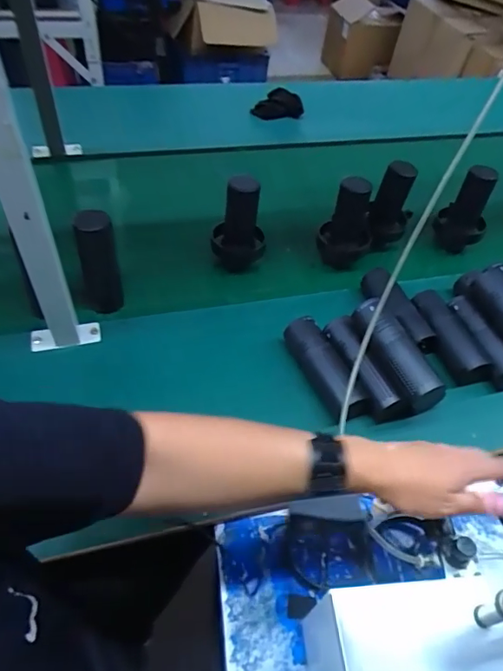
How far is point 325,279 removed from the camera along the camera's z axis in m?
0.888

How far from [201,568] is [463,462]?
2.554 ft

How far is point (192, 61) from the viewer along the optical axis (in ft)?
7.478

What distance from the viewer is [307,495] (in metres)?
0.443

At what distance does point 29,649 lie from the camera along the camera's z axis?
32.0cm

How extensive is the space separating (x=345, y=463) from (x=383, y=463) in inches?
1.55

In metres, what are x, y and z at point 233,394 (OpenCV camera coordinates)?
(-0.028, 0.094, 0.763)

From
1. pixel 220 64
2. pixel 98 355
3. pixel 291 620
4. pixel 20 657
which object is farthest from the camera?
pixel 220 64

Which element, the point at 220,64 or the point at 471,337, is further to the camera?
the point at 220,64

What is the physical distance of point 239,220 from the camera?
0.884 m

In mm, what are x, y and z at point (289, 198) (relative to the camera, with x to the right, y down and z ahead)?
(85, -310, 1091)

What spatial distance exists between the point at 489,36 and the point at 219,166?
199.2 centimetres

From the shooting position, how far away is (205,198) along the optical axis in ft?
4.191

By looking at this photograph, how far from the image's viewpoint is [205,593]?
1051 millimetres

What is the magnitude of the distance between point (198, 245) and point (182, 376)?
0.274 meters

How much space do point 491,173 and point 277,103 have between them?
59.2cm

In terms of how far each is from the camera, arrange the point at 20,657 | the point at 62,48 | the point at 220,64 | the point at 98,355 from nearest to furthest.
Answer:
the point at 20,657 → the point at 98,355 → the point at 62,48 → the point at 220,64

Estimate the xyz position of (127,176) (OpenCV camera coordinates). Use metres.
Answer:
(-0.307, -0.396, 1.202)

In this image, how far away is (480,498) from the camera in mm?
455

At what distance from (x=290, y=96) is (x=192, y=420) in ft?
3.462

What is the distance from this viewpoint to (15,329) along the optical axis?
2.512 ft

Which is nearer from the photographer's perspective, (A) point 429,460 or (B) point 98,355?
(A) point 429,460

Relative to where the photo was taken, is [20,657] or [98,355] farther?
[98,355]
